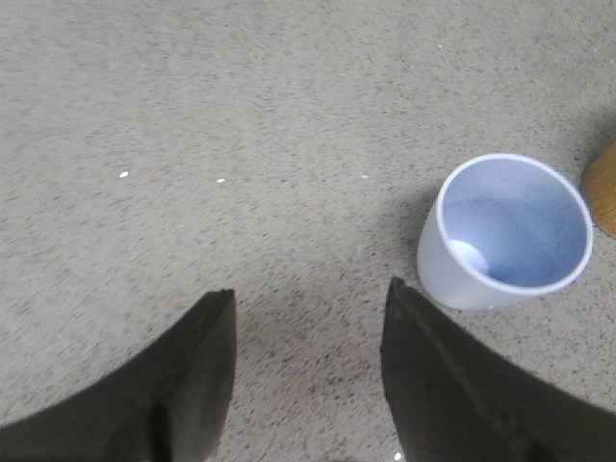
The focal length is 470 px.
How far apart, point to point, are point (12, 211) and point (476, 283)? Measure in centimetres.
roughly 32.9 centimetres

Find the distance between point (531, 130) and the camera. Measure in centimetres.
I'd say 38.7 centimetres.

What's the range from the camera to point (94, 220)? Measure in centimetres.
35.3 centimetres or so.

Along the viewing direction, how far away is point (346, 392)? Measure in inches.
It's 12.1 inches away.

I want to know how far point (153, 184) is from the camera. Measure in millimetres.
I'd estimate 365 millimetres.

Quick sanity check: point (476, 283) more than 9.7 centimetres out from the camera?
Yes.

